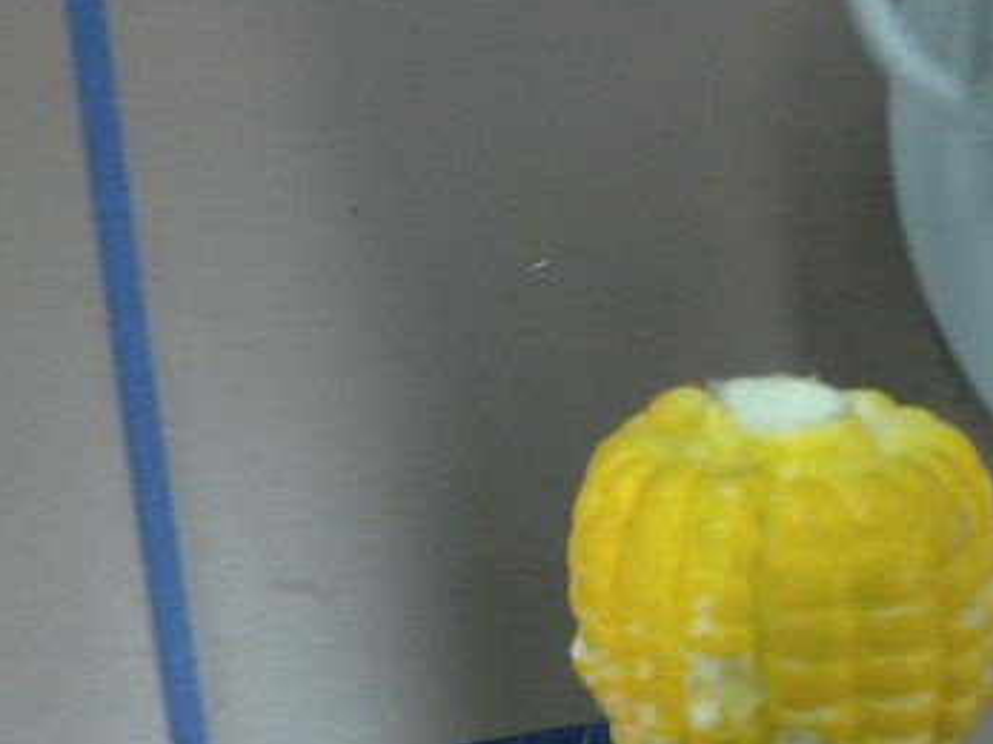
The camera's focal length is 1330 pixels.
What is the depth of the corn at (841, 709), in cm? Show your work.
True span ≈ 4.1 cm
Edges: (605, 709), (980, 709)
Span in pixels = 980 − 605 = 375 px
Distance = focal length × true span ÷ span in pixels = 1330 × 4.1 ÷ 375 = 14.5 cm
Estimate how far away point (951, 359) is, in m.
0.37
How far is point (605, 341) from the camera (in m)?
0.36
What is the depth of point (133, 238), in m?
0.35
